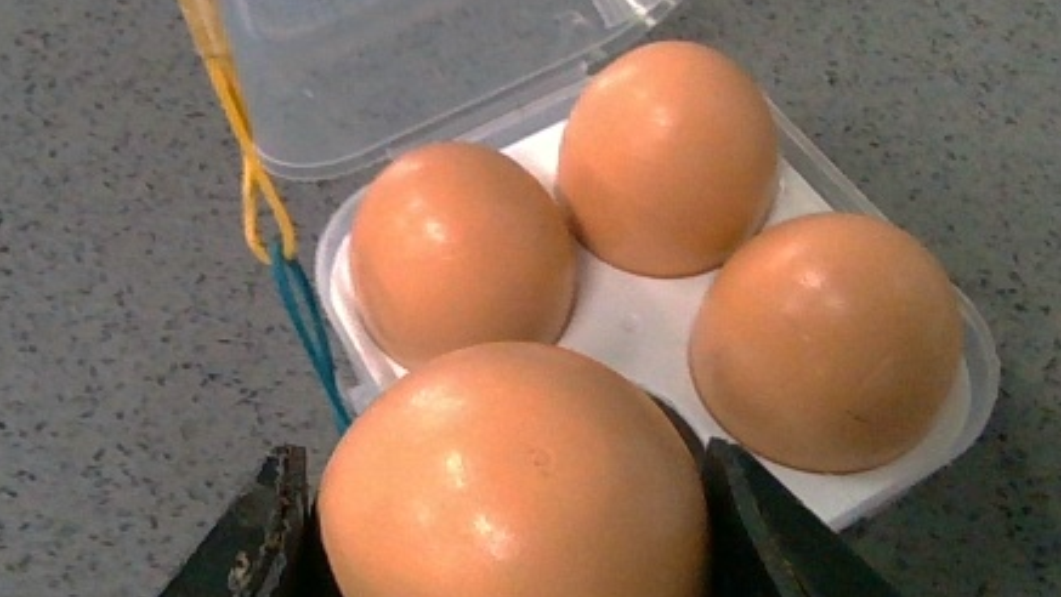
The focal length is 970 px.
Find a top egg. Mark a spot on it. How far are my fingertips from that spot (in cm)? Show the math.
Where the fingertips would meet: pixel (480, 480), depth ≈ 10.0 cm
Top egg: pixel (671, 161), depth ≈ 17.5 cm
Forward = object depth - fingertip depth = 17.5 - 10.0 = 7.5 cm
Right of the fingertips ≈ 4.0 cm
Down from the fingertips ≈ -4.1 cm
Straight-line distance = sqrt(forward^2 + right^2 + down^2) = sqrt(7.5^2 + 4.0^2 + (-4.1)^2) = 9.4 cm
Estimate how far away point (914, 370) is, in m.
0.150
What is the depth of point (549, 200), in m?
0.180
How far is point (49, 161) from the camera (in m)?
0.257
